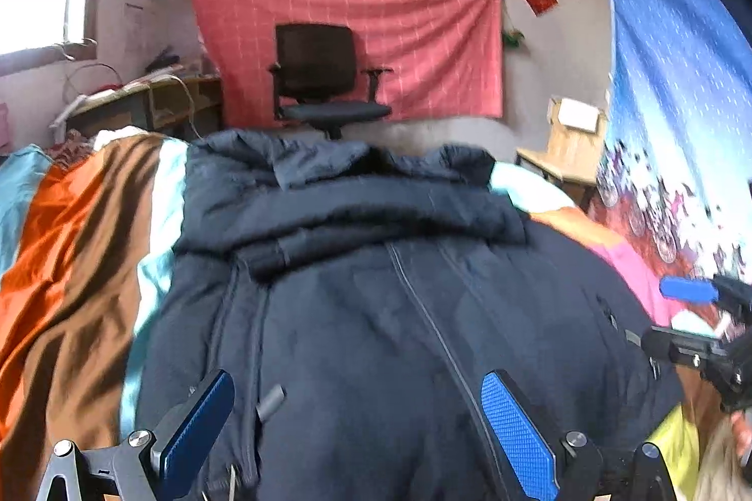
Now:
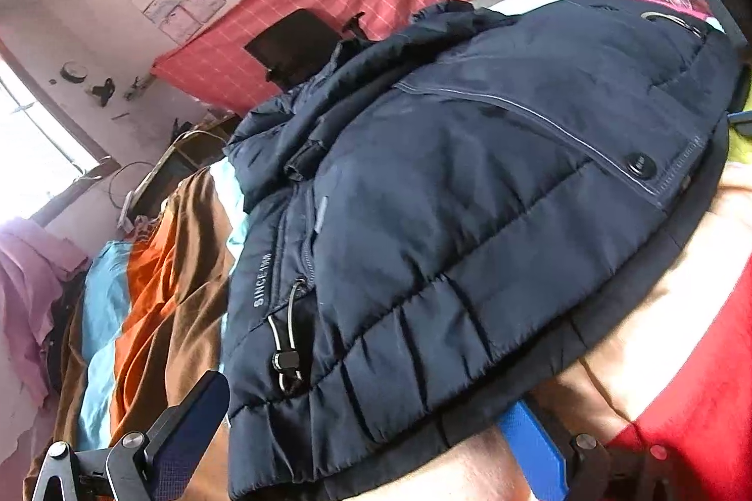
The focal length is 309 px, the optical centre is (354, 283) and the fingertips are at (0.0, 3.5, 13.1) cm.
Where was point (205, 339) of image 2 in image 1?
[103, 420]
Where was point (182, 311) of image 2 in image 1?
[73, 342]
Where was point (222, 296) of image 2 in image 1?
[120, 362]
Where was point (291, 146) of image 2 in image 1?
[256, 237]
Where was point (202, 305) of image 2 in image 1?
[97, 354]
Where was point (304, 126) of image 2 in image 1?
[282, 229]
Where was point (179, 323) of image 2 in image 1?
[68, 358]
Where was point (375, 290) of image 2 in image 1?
out of view
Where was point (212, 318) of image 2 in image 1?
[106, 387]
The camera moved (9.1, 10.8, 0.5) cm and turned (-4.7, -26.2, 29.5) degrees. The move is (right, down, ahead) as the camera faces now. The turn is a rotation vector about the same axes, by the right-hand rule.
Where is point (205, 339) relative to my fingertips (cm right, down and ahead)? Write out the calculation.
Same point in image 1: (103, 420)
Lens distortion: too large to triangulate
Estimated depth ≈ 22.2 cm
Right of the camera ≈ -11.8 cm
Down from the camera ≈ 4.4 cm
From the fingertips = (right, down, depth) − fingertips = (-11.8, 4.4, 22.2) − (0.0, 3.5, 13.1) = (-11.8, 0.9, 9.1) cm
Is that point where the fingertips would close? no
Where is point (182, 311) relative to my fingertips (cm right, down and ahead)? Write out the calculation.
Same point in image 1: (73, 342)
Lens distortion: too large to triangulate
Estimated depth ≈ 29.6 cm
Right of the camera ≈ -18.6 cm
Down from the camera ≈ 3.0 cm
From the fingertips = (right, down, depth) − fingertips = (-18.6, 3.0, 29.6) − (0.0, 3.5, 13.1) = (-18.6, -0.5, 16.5) cm
Is that point where the fingertips would close? no
